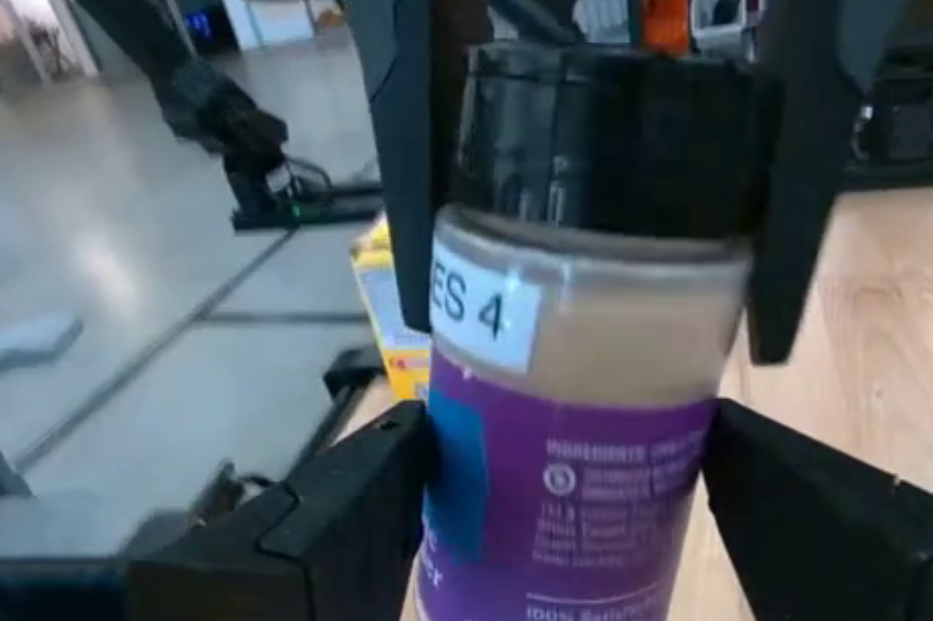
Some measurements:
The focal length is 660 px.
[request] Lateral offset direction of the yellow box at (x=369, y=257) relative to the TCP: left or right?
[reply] left
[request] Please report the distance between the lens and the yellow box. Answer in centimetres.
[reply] about 30.2 cm
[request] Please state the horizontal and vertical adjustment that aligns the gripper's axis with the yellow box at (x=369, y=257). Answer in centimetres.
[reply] left by 7.0 cm, down by 2.7 cm
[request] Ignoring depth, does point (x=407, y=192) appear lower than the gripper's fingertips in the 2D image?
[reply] no
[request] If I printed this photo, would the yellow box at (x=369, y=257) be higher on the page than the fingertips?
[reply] yes
